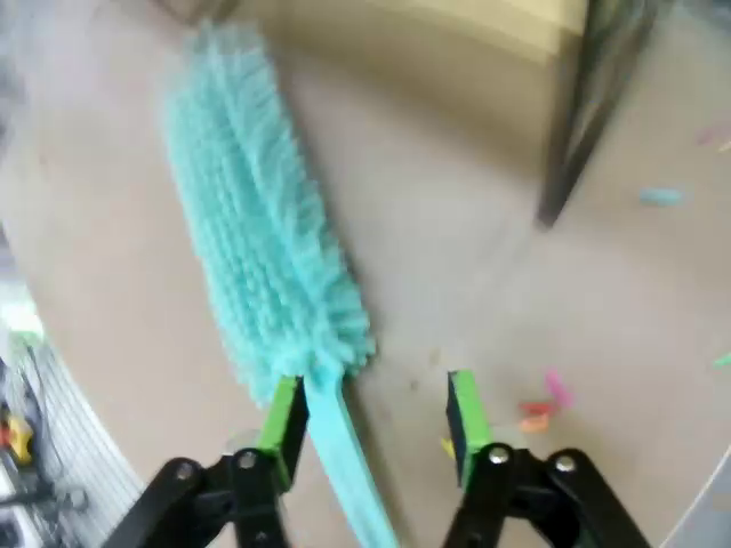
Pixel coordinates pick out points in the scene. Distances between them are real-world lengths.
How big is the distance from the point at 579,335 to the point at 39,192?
2.438 feet

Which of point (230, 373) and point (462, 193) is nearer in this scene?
point (462, 193)

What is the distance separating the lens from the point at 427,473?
26.0 centimetres

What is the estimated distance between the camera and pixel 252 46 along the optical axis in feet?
1.187

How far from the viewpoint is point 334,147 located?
1.034ft

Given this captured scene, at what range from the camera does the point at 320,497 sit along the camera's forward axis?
28.6cm

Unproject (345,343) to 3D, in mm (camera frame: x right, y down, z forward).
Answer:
(-13, 42, 280)

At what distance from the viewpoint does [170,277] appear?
36.6cm

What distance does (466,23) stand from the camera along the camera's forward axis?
286 mm

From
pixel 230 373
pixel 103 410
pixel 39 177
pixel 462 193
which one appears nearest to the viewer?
pixel 462 193

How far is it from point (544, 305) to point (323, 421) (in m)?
0.167

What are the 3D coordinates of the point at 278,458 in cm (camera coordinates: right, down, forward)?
(-2.2, 4.4, 9.5)

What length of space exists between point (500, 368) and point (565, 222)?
0.341 ft

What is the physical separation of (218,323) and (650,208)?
0.342 m

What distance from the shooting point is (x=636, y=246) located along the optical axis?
8.94 inches

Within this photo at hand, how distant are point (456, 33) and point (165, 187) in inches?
12.32

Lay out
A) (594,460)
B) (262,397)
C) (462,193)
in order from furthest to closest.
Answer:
(262,397), (462,193), (594,460)

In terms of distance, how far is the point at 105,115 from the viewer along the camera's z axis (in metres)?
0.456

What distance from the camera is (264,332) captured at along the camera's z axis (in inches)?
11.67

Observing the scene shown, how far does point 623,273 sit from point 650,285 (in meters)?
0.021

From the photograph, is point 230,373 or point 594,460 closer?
point 594,460

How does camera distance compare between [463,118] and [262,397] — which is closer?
[463,118]

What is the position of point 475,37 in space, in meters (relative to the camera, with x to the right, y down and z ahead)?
(0.088, -0.195, 0.281)
